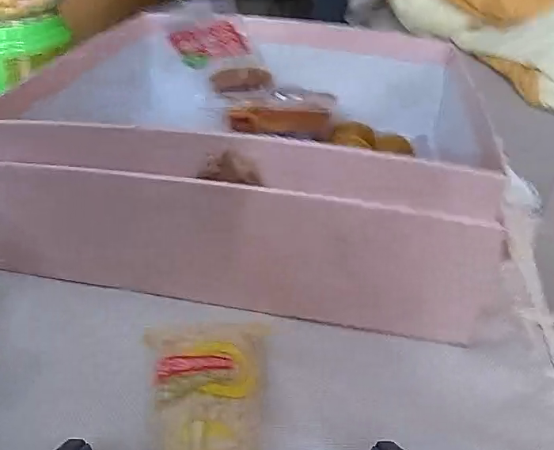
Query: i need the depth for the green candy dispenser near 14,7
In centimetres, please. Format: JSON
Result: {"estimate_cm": 34.5}
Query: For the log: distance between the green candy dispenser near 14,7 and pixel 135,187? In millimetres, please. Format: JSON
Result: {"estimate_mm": 239}
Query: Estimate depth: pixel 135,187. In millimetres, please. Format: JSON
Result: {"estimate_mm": 193}
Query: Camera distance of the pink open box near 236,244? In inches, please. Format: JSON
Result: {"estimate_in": 7.8}
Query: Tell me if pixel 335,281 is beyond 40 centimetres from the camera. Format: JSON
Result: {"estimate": false}
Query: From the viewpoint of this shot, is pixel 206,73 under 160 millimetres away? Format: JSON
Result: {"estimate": false}
